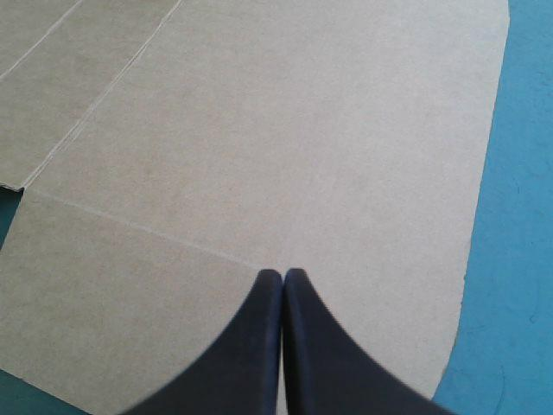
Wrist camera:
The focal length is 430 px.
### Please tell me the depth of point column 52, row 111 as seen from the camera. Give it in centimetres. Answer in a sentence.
I'd say 32.5 centimetres.

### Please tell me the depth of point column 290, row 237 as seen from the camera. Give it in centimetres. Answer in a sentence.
I'd say 26.0 centimetres.

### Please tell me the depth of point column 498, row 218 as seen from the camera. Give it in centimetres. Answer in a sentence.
I'd say 26.4 centimetres.

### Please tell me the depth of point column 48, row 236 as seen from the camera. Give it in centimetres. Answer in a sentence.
I'd say 26.6 centimetres.

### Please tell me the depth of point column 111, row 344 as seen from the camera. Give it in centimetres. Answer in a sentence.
I'd say 22.8 centimetres.

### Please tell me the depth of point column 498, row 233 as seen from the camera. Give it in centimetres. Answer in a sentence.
I'd say 25.8 centimetres.

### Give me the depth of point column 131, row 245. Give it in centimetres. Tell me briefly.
Maybe 26.1 centimetres.

